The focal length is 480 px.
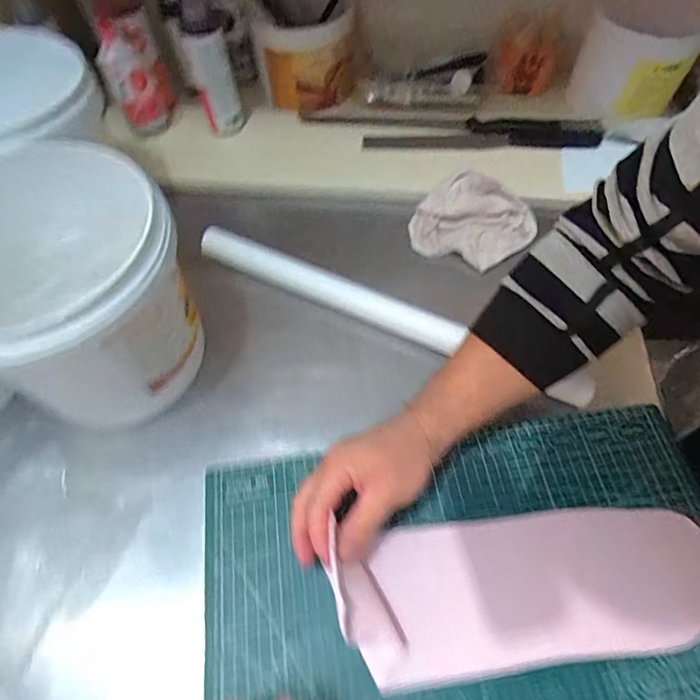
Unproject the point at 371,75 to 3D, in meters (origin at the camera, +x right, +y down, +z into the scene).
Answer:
(0.033, -0.421, 0.730)

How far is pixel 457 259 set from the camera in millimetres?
584

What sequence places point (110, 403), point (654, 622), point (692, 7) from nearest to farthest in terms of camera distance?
point (654, 622), point (110, 403), point (692, 7)

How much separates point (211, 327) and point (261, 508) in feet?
1.238

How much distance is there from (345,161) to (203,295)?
0.280 metres

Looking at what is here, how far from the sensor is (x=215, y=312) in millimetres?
726

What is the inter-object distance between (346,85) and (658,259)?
571 mm

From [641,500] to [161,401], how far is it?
1.539ft

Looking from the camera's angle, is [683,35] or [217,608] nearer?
[217,608]

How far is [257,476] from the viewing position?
0.446m

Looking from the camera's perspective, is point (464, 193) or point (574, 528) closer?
point (574, 528)

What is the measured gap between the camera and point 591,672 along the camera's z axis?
0.365 meters

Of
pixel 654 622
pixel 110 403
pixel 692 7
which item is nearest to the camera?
pixel 654 622

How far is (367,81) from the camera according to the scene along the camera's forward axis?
0.739 meters

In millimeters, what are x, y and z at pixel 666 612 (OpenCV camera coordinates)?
(254, 210, 382)

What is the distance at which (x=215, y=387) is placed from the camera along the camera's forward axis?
53.1 centimetres

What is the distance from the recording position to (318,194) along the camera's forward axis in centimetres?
65.5

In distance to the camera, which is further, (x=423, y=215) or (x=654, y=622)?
(x=423, y=215)

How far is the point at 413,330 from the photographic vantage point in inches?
20.34

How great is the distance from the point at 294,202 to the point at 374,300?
21.6 cm

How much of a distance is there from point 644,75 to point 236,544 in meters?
0.739

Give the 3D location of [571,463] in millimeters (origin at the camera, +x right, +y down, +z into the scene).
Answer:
(209, 107, 449)

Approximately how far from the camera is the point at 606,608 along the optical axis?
38.6cm
